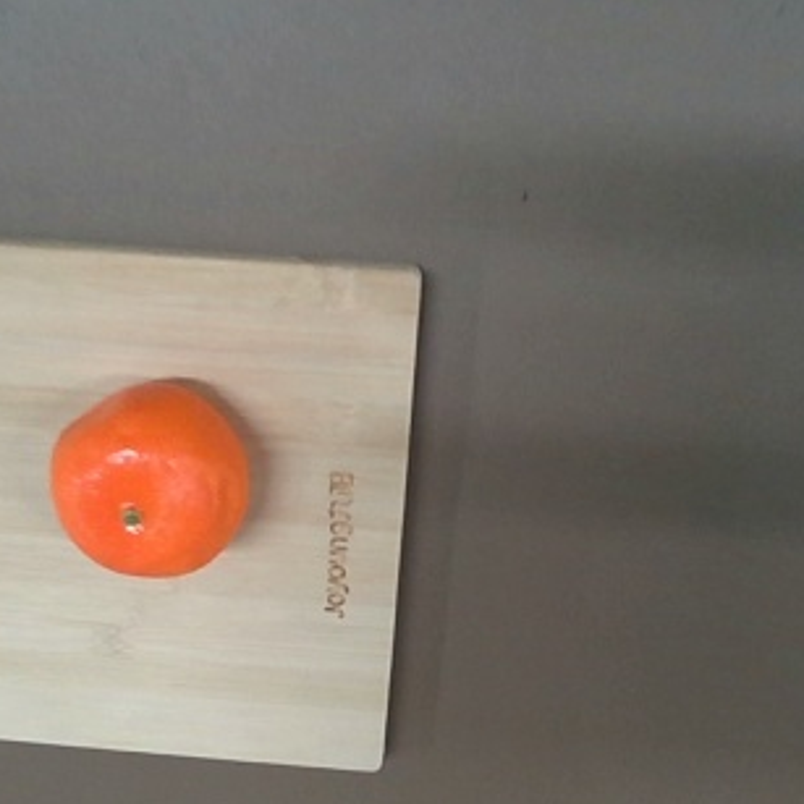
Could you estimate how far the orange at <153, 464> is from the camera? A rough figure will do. approx. 37 centimeters
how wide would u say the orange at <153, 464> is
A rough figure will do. approx. 7 centimeters
